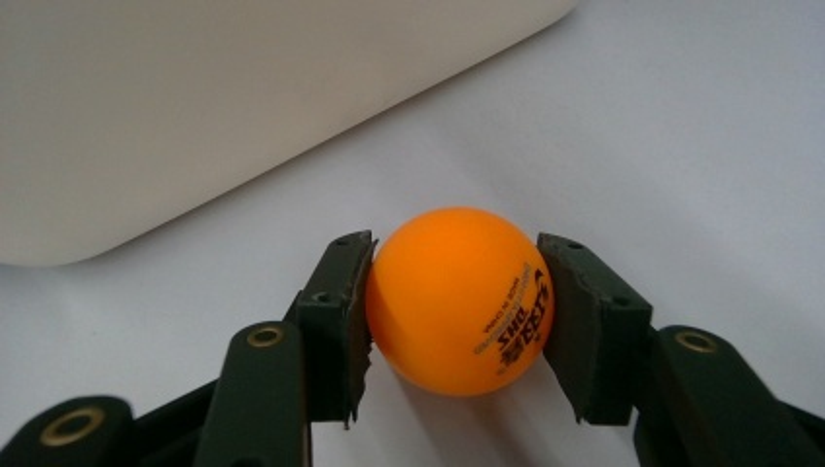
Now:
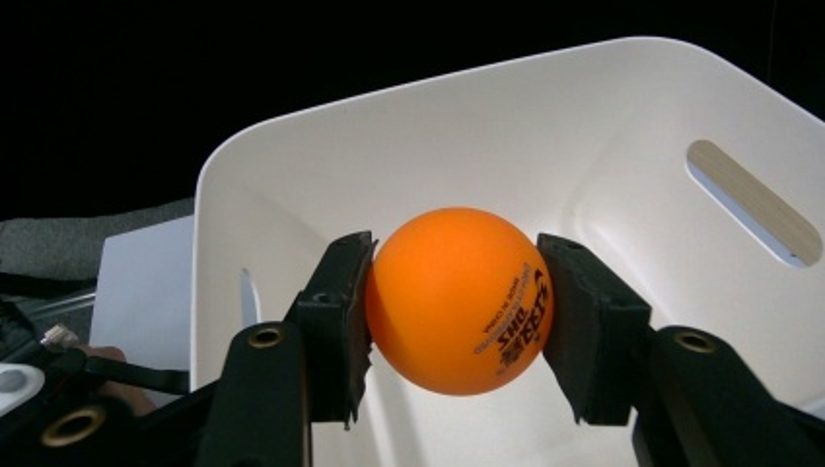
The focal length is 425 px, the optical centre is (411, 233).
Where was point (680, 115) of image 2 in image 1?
out of view
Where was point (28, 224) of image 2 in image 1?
out of view
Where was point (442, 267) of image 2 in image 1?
moved
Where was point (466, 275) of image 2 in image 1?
moved
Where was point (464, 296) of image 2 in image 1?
moved
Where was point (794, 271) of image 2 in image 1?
out of view
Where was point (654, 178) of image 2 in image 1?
out of view
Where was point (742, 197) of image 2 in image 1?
out of view
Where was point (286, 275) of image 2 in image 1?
out of view
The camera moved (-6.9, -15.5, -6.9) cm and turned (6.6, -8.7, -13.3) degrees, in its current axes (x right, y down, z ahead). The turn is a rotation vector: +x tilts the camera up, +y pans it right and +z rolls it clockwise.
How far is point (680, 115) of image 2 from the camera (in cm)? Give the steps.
Same point in image 1: out of view, so can't triangulate
Depth ≈ 23.8 cm
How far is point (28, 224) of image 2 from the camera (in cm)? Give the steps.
Same point in image 1: out of view, so can't triangulate
Depth ≈ 127.4 cm
